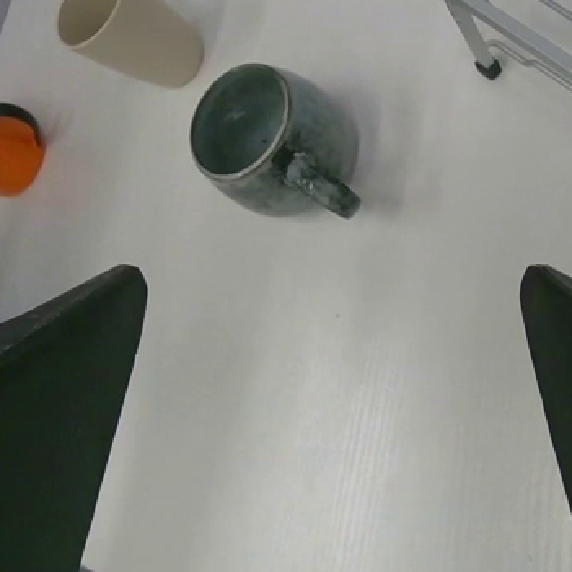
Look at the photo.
In the left-right direction, how far is the breakable grey mug at 279,165 from the fingers? Answer in centimetres. No need to be exact.
=> left 4 cm
Q: lateral offset of the beige tumbler at 113,18 from the end effector's fingertips. Answer in centimetres. No need to be exact.
=> left 17 cm
Along the gripper's pointing direction, would the beige tumbler at 113,18 lie beyond a 15 cm advance?
=> yes
How far is the breakable grey mug at 279,165 from me, looking through this camera? Answer in centimetres. No need to be exact.
=> 39 cm
